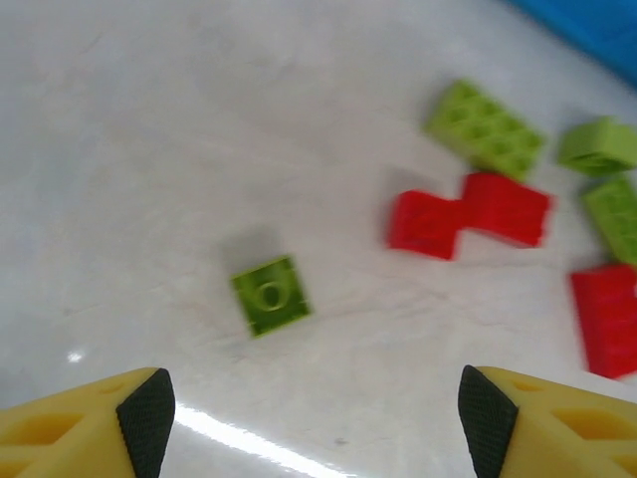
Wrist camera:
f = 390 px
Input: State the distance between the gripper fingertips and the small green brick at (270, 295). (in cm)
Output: 9.6 cm
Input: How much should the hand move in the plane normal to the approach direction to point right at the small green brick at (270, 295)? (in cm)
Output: 2.1 cm left and 3.3 cm down
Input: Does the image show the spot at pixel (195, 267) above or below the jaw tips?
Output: above
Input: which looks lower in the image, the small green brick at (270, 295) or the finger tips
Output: the finger tips
